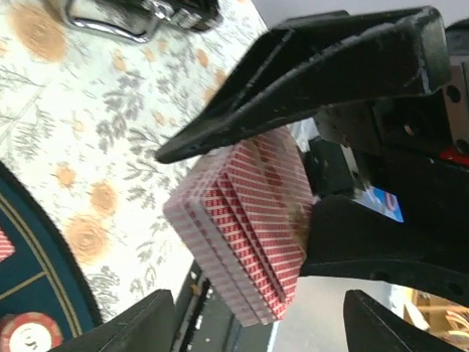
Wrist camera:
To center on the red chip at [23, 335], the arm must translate left.
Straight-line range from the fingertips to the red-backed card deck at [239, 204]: three centimetres.
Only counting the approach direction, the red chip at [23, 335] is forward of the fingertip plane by five centimetres.
